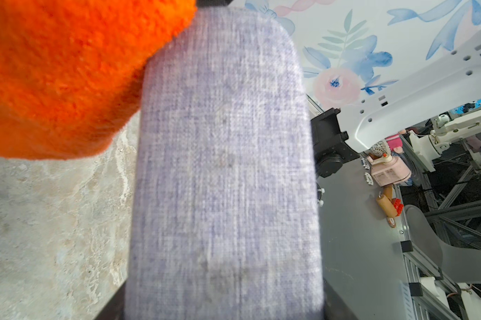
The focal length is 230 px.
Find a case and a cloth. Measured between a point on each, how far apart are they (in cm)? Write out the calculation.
Case: pixel (223, 162), depth ≈ 6.8 cm
Cloth: pixel (24, 54), depth ≈ 5.8 cm
Difference in the image plane ≈ 5.6 cm
Depth difference = 6.8 - 5.8 = 1.0 cm
Distance = √(difference in the image plane² + depth difference²) = √(5.6² + 1.0²) = 5.7 cm
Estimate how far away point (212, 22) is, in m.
0.077
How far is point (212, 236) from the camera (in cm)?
6.5
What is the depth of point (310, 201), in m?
0.071
